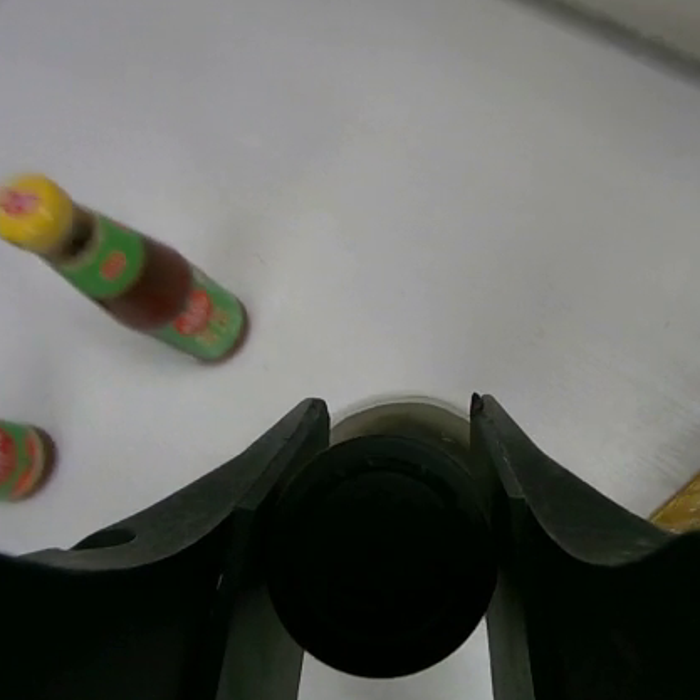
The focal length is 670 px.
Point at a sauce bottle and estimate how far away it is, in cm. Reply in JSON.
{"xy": [140, 279], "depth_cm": 34.4}
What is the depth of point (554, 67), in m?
0.482
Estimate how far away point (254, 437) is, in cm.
43.4
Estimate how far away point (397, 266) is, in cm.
45.4
